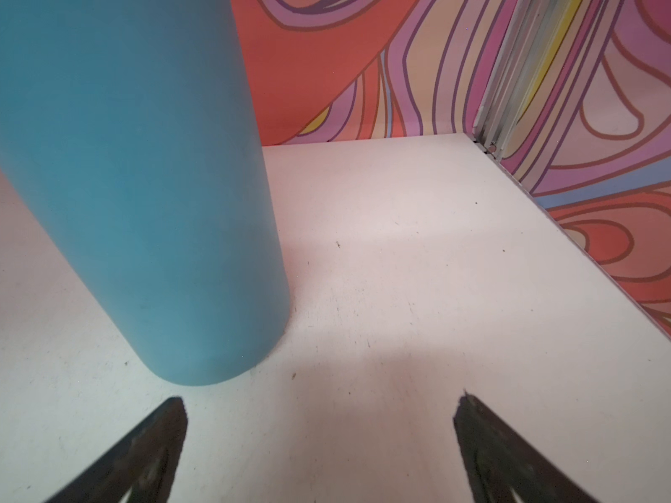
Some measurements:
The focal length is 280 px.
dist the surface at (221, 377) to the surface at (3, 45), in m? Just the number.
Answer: 0.148
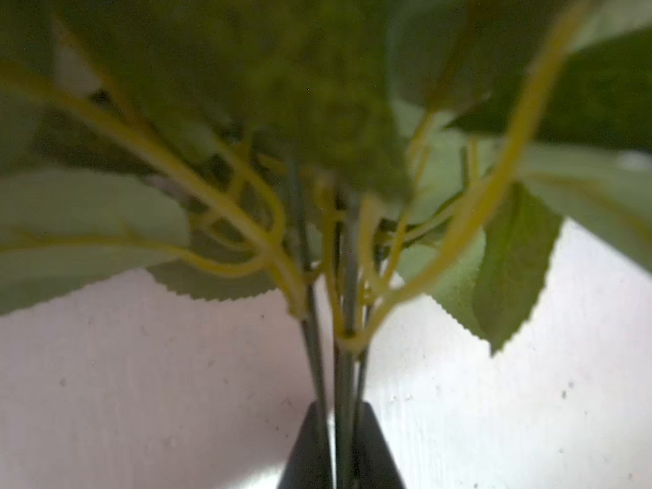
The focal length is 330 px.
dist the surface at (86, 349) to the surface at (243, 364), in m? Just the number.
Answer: 0.039
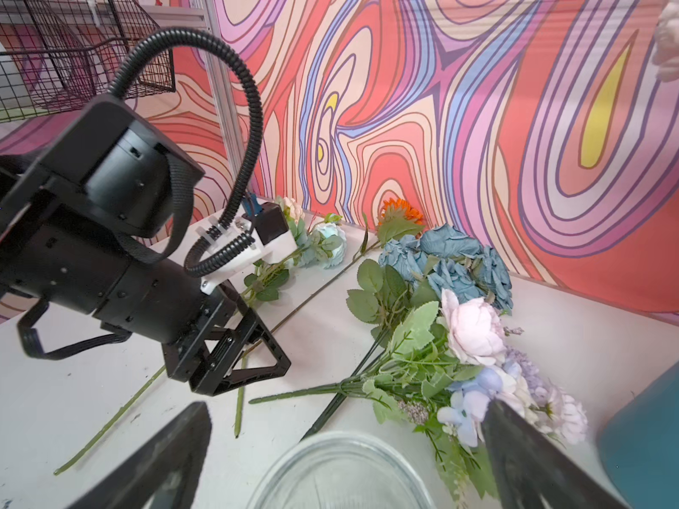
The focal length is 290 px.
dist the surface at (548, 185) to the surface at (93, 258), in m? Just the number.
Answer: 0.556
